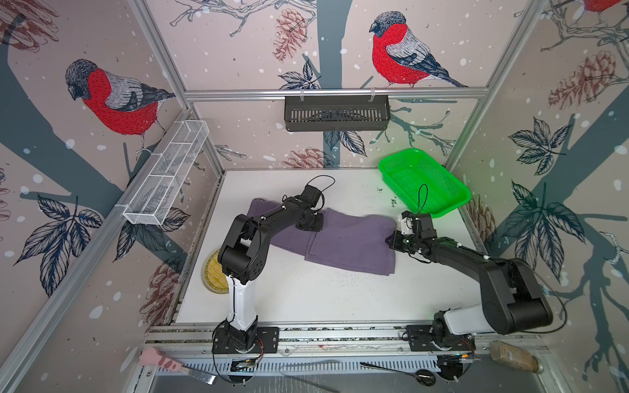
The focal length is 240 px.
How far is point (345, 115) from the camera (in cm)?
109.5
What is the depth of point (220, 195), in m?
1.158
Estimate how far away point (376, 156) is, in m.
1.238
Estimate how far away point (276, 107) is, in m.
1.046
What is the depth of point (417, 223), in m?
0.745
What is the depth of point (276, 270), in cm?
90.3
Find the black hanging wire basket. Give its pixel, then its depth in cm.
(302, 113), 97.3 cm
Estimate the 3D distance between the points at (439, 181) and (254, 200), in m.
0.870
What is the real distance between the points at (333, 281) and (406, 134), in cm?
75.7
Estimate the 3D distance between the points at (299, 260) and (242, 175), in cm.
58.9
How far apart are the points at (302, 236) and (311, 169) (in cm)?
45.5
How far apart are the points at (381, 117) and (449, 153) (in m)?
0.492
